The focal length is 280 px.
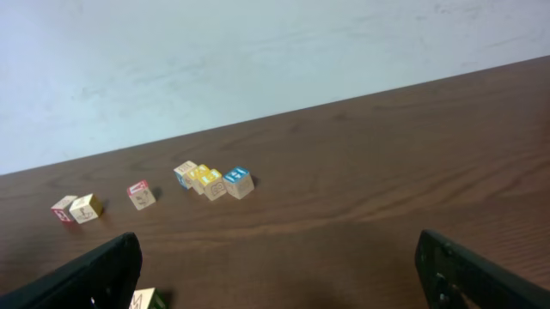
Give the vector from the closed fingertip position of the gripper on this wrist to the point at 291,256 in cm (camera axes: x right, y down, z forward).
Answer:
(2.0, 7.4, 19.8)

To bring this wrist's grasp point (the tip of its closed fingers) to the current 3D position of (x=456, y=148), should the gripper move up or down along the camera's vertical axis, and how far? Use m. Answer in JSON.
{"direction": "up", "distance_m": 0.042}

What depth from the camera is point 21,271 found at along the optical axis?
0.368 meters

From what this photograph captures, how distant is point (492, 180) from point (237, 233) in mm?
303

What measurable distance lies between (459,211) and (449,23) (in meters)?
0.404

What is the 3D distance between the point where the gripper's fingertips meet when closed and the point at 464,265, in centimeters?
5.5

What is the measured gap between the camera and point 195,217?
1.252 feet

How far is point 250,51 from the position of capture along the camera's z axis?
0.540m

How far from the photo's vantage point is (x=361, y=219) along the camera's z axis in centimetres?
31.3

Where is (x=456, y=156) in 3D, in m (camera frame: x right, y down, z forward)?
(0.243, 0.004, 0.364)

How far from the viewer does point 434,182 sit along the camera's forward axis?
335 mm

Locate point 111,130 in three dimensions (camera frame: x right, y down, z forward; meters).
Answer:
(-0.367, -0.053, 0.631)

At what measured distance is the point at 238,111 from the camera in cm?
60.2

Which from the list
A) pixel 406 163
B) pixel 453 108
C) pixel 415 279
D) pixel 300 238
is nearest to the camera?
pixel 415 279

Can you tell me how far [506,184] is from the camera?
1.008ft

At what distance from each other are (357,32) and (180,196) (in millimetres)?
434

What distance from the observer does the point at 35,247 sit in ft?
1.330

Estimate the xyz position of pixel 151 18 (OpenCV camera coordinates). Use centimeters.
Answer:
(-22.3, -24.9, 51.0)

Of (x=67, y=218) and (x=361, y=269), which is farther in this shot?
(x=67, y=218)

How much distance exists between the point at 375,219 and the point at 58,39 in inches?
25.31

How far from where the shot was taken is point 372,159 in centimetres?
40.2

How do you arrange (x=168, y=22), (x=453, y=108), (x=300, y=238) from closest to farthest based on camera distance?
(x=300, y=238), (x=453, y=108), (x=168, y=22)

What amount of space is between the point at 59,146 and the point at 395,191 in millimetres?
732

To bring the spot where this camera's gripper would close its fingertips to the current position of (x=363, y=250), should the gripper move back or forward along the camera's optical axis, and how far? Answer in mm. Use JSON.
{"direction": "forward", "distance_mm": 185}

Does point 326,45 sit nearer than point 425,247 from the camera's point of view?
No

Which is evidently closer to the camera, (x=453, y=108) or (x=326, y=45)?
(x=453, y=108)

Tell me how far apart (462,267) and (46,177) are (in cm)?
77.1
